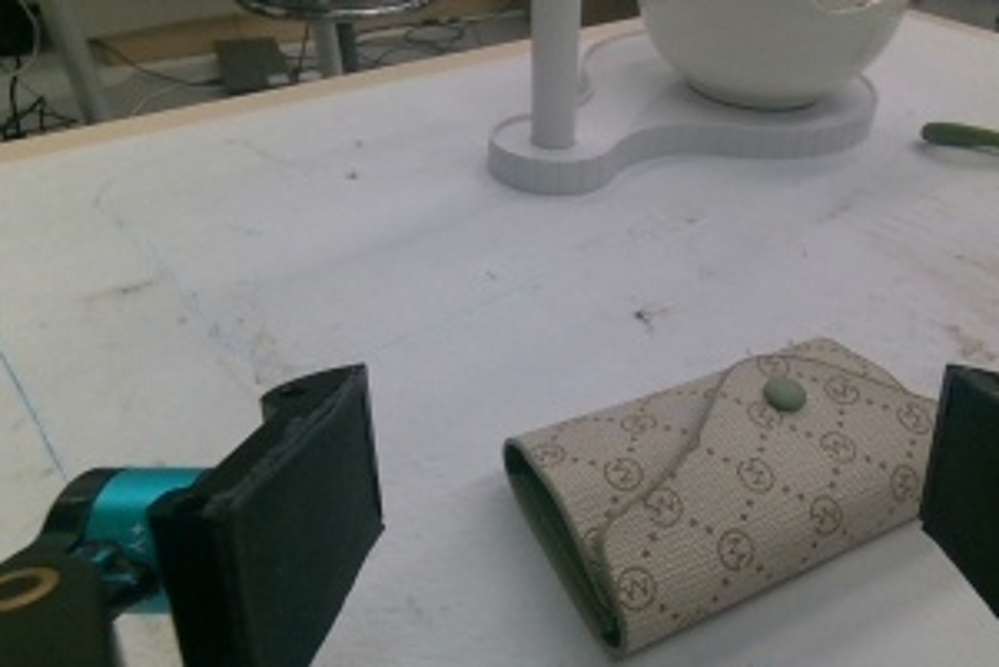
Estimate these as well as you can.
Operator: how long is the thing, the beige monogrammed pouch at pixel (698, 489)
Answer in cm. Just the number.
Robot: 10.0
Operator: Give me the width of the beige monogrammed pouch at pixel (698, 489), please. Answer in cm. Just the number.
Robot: 5.4
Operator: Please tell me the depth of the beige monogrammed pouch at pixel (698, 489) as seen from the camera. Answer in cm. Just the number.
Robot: 15.7
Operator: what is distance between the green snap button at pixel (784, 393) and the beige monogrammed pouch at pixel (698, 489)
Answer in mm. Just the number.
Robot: 38
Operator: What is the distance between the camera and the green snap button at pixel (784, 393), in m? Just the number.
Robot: 0.178
